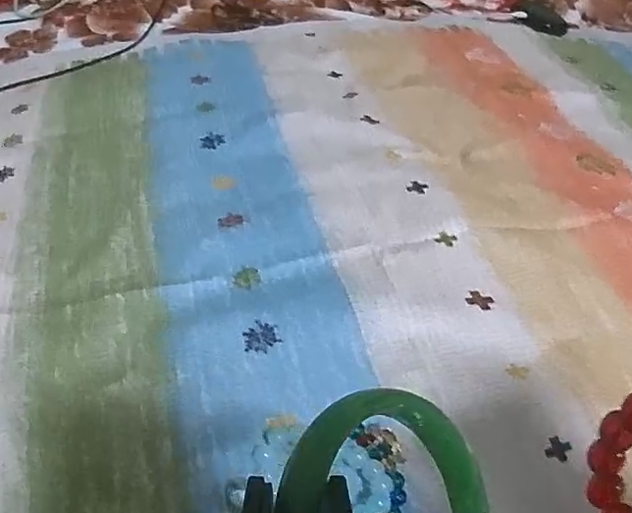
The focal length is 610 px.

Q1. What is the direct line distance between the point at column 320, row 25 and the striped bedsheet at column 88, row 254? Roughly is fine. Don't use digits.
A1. Forty-six centimetres

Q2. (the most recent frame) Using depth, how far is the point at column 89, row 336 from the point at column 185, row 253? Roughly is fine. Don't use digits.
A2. Nine centimetres

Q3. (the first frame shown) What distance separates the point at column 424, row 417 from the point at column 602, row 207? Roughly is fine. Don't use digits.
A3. Forty centimetres

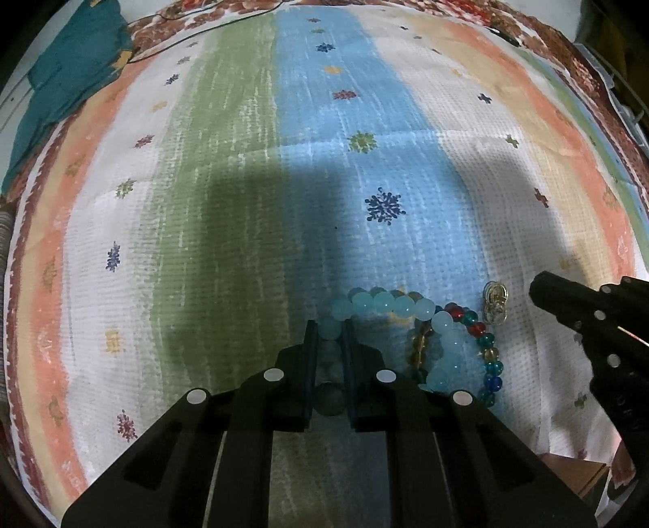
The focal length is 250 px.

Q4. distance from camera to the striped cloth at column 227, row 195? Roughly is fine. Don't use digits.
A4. Fourteen centimetres

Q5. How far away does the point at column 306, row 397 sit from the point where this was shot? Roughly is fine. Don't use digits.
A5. Seven centimetres

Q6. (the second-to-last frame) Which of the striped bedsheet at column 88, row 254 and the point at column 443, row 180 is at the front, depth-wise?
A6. The striped bedsheet at column 88, row 254

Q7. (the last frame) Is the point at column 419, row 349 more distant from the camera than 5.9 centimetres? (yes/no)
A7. Yes

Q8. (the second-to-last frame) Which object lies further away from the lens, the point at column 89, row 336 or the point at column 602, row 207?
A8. The point at column 602, row 207

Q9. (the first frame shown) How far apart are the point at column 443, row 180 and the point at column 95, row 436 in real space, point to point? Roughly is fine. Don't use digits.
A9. Thirty-two centimetres

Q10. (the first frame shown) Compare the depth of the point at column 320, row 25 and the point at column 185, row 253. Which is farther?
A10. The point at column 320, row 25

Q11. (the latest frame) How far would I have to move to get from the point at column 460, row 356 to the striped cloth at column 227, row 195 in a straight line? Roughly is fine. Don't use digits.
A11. Seventeen centimetres

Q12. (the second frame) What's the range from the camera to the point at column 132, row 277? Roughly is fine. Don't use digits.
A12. Twelve centimetres

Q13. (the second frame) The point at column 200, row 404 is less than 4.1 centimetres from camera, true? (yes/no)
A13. No

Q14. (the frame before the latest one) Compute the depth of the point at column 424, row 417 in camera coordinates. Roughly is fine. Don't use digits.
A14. Fourteen centimetres

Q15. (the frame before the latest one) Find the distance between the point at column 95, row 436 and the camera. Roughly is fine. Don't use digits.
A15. Thirty centimetres

